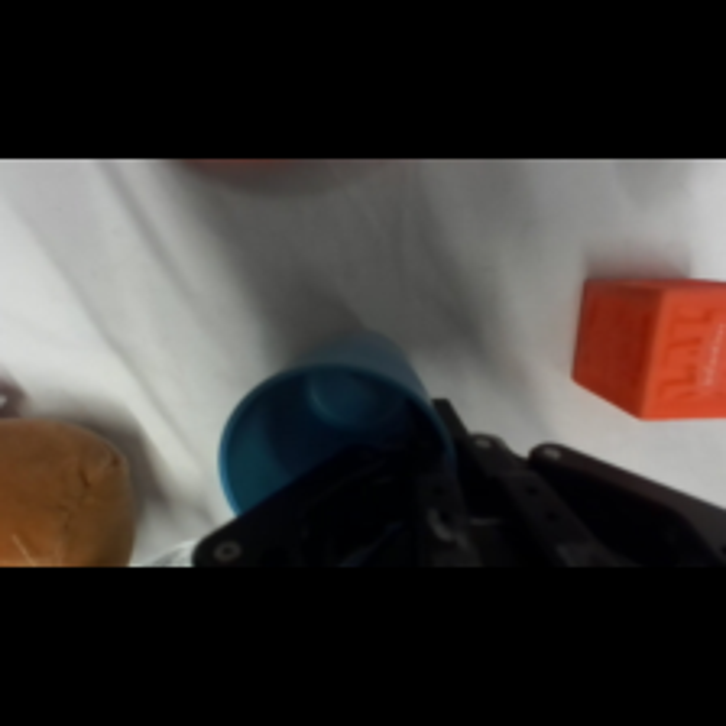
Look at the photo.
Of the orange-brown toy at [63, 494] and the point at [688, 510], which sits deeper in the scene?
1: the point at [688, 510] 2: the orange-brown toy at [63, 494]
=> 2
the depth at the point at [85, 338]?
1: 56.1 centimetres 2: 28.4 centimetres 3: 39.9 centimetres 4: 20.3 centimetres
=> 4
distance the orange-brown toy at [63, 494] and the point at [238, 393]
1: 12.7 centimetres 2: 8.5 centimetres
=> 2
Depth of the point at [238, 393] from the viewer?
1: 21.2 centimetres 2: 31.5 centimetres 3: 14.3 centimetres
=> 1
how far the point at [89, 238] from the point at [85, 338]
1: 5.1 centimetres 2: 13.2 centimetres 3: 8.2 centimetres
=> 1
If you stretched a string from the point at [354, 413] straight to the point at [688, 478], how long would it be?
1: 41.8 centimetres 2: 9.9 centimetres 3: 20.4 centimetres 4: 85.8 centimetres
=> 3
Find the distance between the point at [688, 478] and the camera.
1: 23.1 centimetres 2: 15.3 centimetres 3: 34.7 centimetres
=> 1
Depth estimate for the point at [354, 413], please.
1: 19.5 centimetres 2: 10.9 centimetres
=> 1
